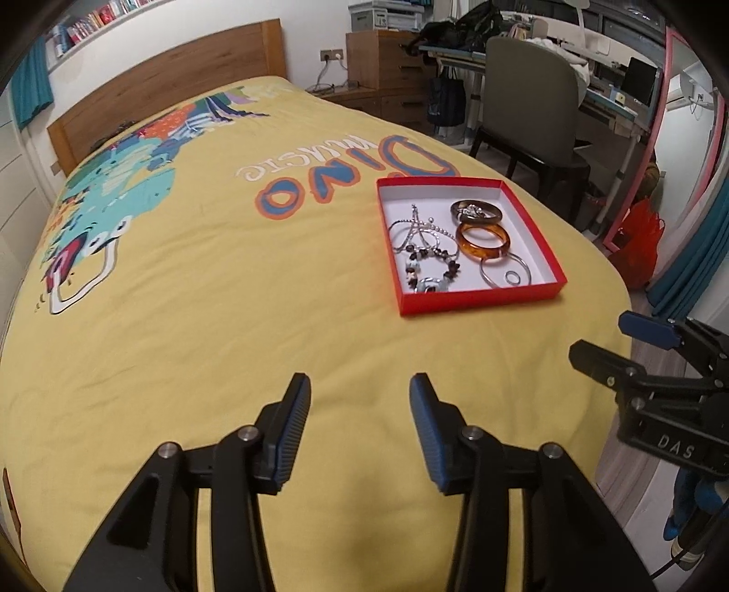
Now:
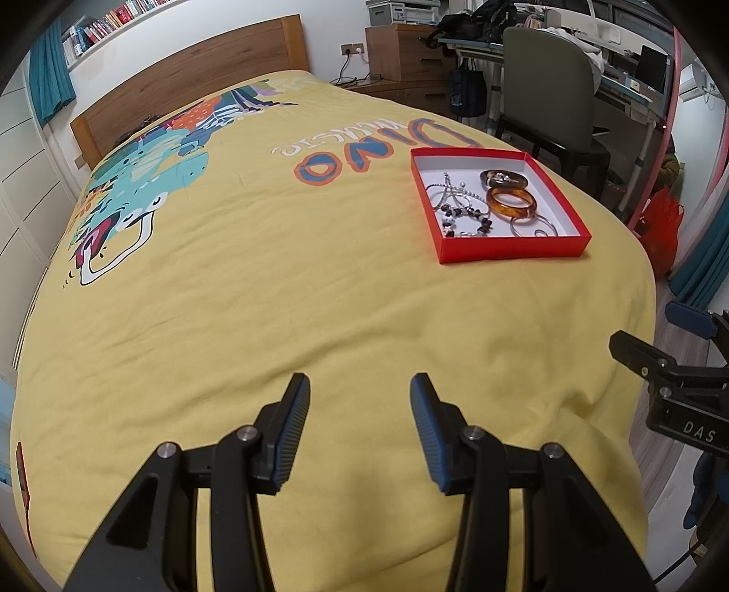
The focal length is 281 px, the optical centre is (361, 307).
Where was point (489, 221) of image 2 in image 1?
[456, 264]
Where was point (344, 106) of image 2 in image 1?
[315, 119]
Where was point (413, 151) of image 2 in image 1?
[379, 181]
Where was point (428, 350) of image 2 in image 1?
[382, 419]
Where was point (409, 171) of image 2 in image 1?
[375, 202]
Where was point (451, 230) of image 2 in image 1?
[414, 277]
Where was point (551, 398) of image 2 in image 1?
hidden
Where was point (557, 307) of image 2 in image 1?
[523, 363]
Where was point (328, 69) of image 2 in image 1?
[306, 75]
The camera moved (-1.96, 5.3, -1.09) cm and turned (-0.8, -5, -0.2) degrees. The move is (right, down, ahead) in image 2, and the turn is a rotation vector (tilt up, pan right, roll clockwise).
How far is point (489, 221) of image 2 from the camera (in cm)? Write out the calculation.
In image 1: (456, 264)
Lens distortion: too large to triangulate
Depth ≈ 31.4 cm
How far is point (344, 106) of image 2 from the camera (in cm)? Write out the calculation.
In image 1: (315, 119)
Lens distortion: too large to triangulate
Depth ≈ 71.0 cm
